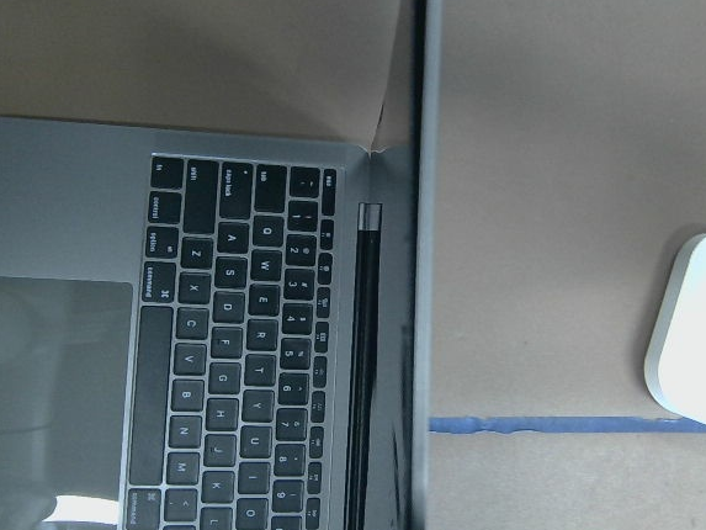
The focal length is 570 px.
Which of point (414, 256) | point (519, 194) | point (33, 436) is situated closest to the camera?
point (414, 256)

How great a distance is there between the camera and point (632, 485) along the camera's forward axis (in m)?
0.356

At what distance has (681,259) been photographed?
0.365 metres

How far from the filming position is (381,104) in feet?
1.136

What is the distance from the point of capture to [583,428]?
13.89 inches

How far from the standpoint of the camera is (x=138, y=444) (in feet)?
1.022

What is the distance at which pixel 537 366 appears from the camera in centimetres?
35.1

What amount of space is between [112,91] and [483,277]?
0.240 meters

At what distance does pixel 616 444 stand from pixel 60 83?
0.392 m

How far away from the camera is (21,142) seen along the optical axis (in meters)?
0.315

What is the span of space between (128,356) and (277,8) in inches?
8.58

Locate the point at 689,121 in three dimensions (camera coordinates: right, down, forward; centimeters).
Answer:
(22.4, -9.6, 37.6)

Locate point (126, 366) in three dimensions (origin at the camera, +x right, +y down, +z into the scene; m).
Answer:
(-0.123, 0.055, 0.313)

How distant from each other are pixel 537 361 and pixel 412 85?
0.270m

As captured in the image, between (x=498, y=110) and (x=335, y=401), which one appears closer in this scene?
(x=335, y=401)

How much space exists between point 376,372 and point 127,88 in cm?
24.0

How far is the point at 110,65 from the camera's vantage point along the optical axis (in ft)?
1.066

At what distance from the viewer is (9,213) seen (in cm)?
31.3

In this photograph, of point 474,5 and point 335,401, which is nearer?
point 335,401

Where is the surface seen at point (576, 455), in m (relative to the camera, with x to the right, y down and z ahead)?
(0.138, 0.118, 0.352)

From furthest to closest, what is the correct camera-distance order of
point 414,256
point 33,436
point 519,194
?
point 519,194
point 33,436
point 414,256

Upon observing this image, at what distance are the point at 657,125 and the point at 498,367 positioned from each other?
0.632 ft

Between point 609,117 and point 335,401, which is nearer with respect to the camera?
point 335,401
